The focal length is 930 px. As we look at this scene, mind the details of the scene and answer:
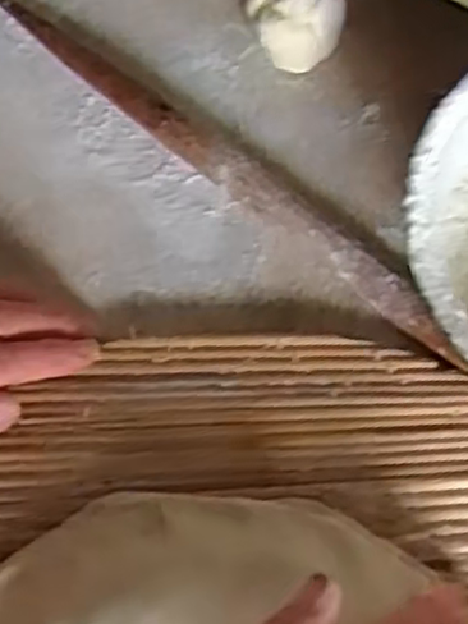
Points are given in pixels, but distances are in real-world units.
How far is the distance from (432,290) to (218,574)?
0.143m

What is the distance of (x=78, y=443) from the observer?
430mm

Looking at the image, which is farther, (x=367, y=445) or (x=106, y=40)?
(x=106, y=40)

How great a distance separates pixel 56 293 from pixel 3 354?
0.057 m

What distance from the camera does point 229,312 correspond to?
0.444m

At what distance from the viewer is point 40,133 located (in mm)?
485

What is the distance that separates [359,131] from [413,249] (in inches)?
4.09

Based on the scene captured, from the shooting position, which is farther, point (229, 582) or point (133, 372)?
point (133, 372)

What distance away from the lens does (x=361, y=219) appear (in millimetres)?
454

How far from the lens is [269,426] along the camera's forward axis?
0.421 meters

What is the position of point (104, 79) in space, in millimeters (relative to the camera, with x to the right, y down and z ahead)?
(-65, -117, 471)

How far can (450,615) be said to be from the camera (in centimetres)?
37.3

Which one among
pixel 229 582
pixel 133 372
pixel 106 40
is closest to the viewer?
pixel 229 582

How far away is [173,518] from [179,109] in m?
0.194

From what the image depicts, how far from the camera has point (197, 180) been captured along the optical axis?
1.538 feet

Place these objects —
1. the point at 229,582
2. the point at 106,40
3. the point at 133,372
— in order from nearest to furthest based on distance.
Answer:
1. the point at 229,582
2. the point at 133,372
3. the point at 106,40

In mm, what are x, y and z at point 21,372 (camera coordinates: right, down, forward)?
(-89, 25, 416)

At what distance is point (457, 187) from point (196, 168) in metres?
0.126

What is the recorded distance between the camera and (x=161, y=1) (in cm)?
49.5

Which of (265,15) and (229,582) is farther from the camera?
(265,15)

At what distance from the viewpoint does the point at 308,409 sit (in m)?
0.420

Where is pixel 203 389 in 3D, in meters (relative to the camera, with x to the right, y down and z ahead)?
(-0.013, 0.034, 0.431)

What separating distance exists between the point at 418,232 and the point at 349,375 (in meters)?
0.075
